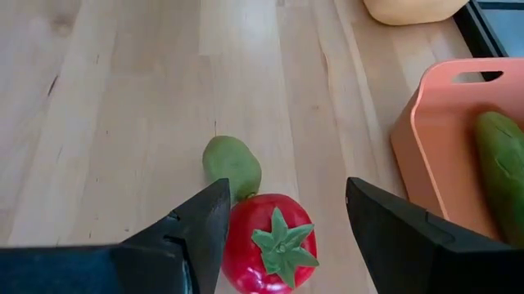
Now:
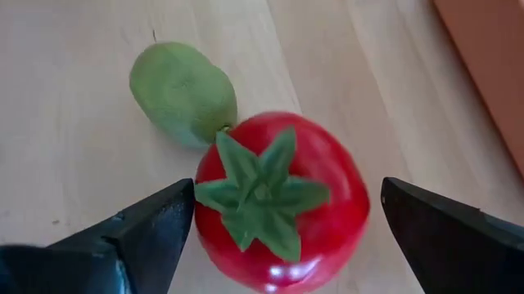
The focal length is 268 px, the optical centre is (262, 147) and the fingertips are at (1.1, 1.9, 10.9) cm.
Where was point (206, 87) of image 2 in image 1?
[247, 170]
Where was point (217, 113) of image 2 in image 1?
[249, 186]
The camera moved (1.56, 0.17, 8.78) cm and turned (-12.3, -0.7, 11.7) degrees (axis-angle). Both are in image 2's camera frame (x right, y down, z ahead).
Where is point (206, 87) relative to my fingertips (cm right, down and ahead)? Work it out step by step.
Match in image 1: (247, 170)
Lens distortion: small
With the camera's turn undone = (247, 170) rotated by (12.3, 0.7, -11.7) degrees = (249, 115)
Shift in x = 249 - 206 = 43 px
Pixels from centre = 249 - 262 = -13 px
Depth = (focal length * move right - pixels from centre * move ahead) / shift = (268 * 1.56 - (-13) * 8.78) / 43 = (418.08 - (-114.14)) / 43 = 532.22 / 43 = 12.4 cm
Right of the camera = (x - centre x) * depth / focal length = (206 - 262) * 12.4 / 268 = -2.6 cm
Down from the camera = (y - centre y) * depth / focal length = (87 - 147) * 12.4 / 268 = -2.8 cm
Offset = (right, down, depth) - fingertips = (-2.6, -2.8, 12.4) - (1.1, 1.9, 10.9) = (-3.7, -4.7, 1.5) cm
Would the fingertips close on that exact spot? no
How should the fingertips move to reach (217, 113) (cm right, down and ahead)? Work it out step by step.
Match in image 1: (249, 186)
Lens distortion: small
With the camera's turn undone = (249, 186) rotated by (12.3, 0.7, -11.7) degrees = (255, 130)
Shift in x = 255 - 217 = 38 px
Pixels from centre = 255 - 262 = -7 px
Depth = (focal length * move right - pixels from centre * move ahead) / shift = (268 * 1.56 - (-7) * 8.78) / 38 = (418.08 - (-61.46)) / 38 = 479.54 / 38 = 12.6 cm
Right of the camera = (x - centre x) * depth / focal length = (217 - 262) * 12.6 / 268 = -2.1 cm
Down from the camera = (y - centre y) * depth / focal length = (113 - 147) * 12.6 / 268 = -1.6 cm
Offset = (right, down, depth) - fingertips = (-2.1, -1.6, 12.6) - (1.1, 1.9, 10.9) = (-3.2, -3.5, 1.7) cm
Would the fingertips close on that exact spot? no
